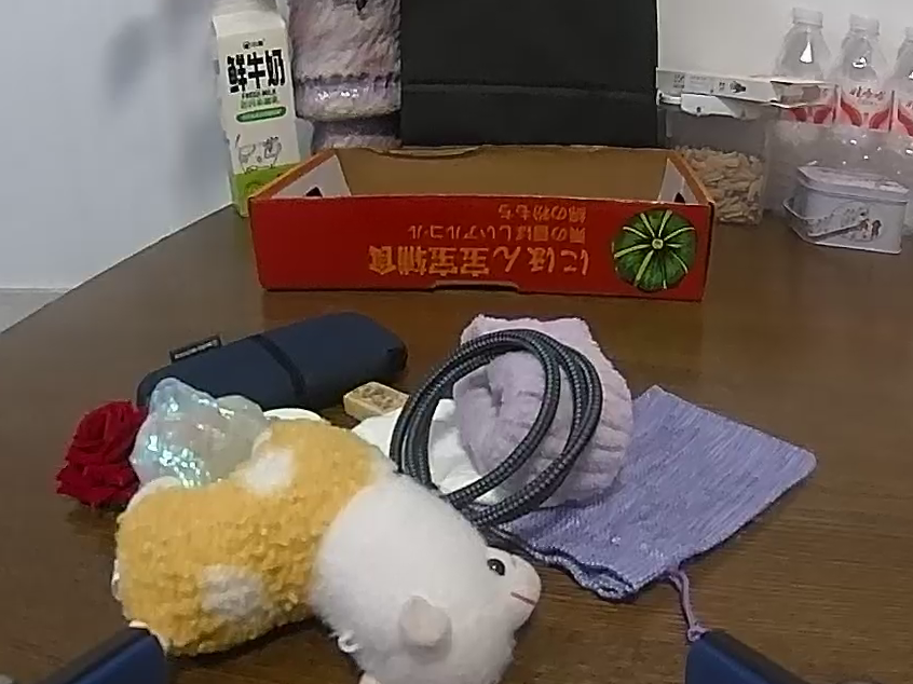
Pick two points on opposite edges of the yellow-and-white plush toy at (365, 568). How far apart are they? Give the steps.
Real size ~ 13.3 cm
Edges: (128, 505), (530, 612)
Size in pixels = sqrt((530 - 128)**2 + (612 - 505)**2) = 416 px
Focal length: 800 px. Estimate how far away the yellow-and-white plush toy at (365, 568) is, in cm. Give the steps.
Distance = focal length * real size / size in pixels = 800 * 13.3 / 416 = 25.6 cm
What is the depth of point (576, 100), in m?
0.69
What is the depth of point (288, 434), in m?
0.27
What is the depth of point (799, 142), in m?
0.69
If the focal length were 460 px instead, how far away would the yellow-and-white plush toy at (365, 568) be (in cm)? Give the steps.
Distance = focal length * real size / size in pixels = 460 * 13.3 / 416 = 14.7 cm
